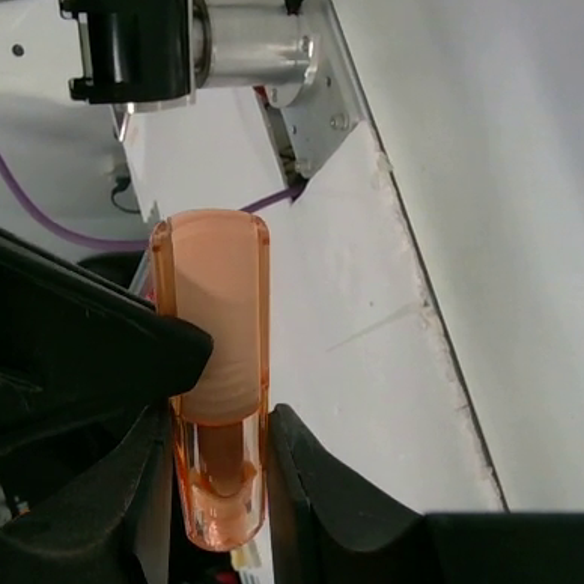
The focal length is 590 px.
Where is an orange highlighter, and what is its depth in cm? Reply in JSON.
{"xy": [211, 255], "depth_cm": 13.0}
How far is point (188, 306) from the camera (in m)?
0.132
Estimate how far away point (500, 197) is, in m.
0.299
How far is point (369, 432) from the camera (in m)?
0.451
